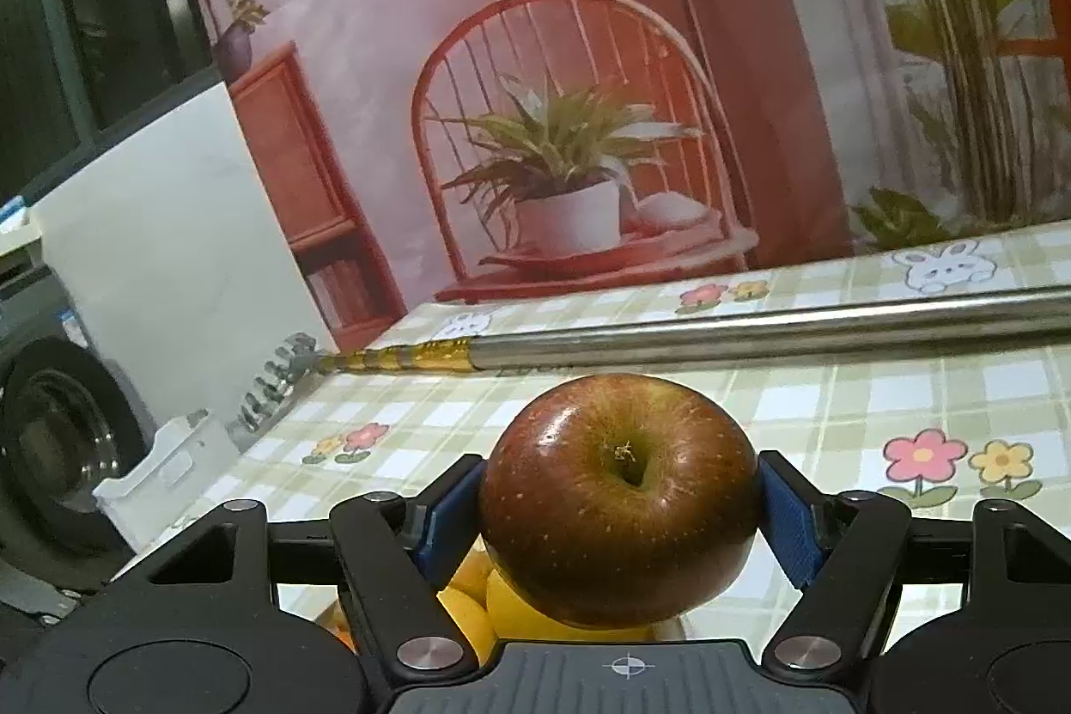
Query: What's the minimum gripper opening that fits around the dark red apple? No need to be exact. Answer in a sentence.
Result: The dark red apple measures 56 mm across.
